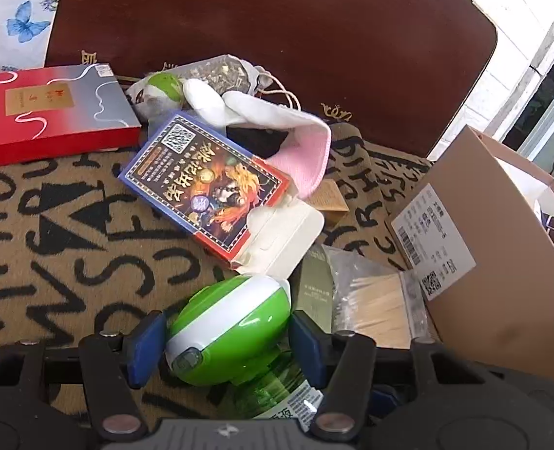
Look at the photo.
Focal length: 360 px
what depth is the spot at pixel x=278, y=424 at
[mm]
61 millimetres
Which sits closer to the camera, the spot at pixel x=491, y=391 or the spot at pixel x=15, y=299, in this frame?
The spot at pixel x=491, y=391
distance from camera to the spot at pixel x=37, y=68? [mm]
244 millimetres
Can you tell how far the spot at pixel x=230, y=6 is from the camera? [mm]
277 millimetres
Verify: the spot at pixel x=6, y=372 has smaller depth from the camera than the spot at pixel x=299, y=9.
Yes
